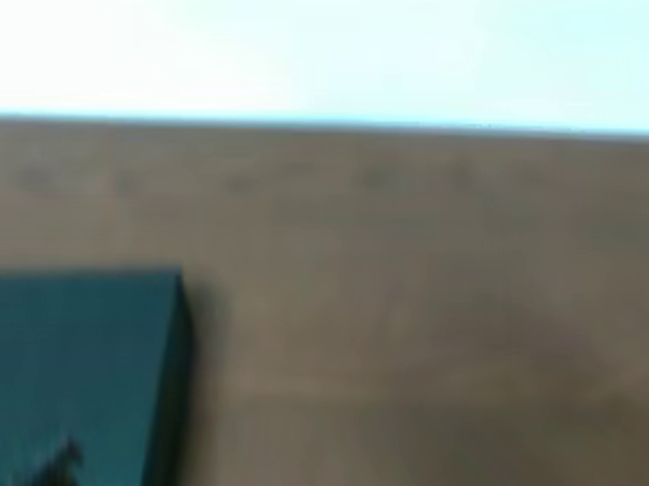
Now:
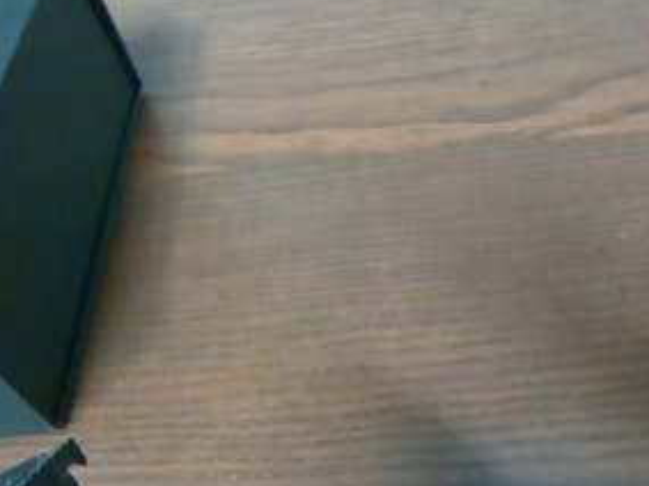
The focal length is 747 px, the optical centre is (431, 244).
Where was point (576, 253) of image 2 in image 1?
[431, 472]
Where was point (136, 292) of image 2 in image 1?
[199, 474]
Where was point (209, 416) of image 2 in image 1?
out of view
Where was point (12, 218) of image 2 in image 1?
[158, 448]
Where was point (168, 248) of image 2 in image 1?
[216, 448]
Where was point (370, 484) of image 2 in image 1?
out of view
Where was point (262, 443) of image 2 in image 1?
out of view
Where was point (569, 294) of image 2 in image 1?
out of view
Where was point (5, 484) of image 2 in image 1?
on the gripper
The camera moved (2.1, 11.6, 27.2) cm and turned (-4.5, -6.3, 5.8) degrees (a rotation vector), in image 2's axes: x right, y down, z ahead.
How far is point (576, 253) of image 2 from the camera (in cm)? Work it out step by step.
Same point in image 1: (431, 472)
Lens distortion: small
With the camera's turn undone = (431, 472) rotated by (4.5, 6.3, -5.8) degrees = (532, 405)
Disparity in y = 405 - 253 = 152 px
Pixels from centre = 405 - 244 = 161 px
Depth = (focal length * move down - pixels from centre * move ahead) / disparity = (747 * 11.6 - 161 * 27.2) / 152 = (8665.2 - 4379.2) / 152 = 4286 / 152 = 28.2 cm
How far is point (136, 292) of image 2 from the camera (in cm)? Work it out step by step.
Same point in image 1: (199, 474)
Lens distortion: small
With the camera's turn undone = (199, 474) rotated by (4.5, 6.3, -5.8) degrees = (310, 423)
Disparity in x = 310 - 136 = 174 px
Pixels from centre = 310 - 431 = -121 px
Depth = (focal length * move right - pixels from centre * move ahead) / disparity = (747 * 2.1 - (-121) * 27.2) / 174 = (1568.7 - (-3291.2)) / 174 = 4859.9 / 174 = 27.9 cm
